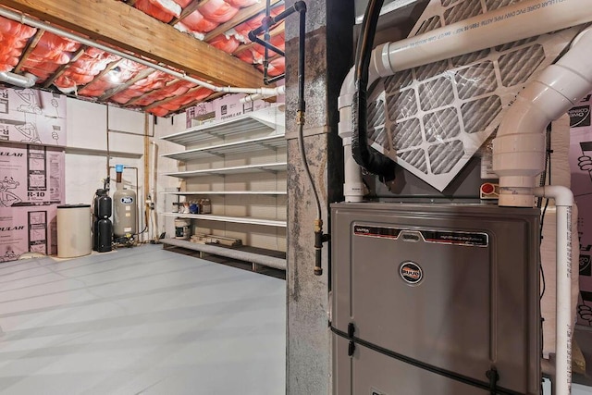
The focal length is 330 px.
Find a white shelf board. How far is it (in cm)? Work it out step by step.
Pixel: (228, 192)
Edges: (161, 192), (287, 192)
Size in pixels = 287 - 161 = 126 px
Real size: about 163.8 cm
Depth = focal length * real size / size in pixels = 330 * 163.8 / 126 = 429.0 cm
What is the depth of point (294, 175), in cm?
189.5
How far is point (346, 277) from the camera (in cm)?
160.8
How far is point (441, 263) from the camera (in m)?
1.439
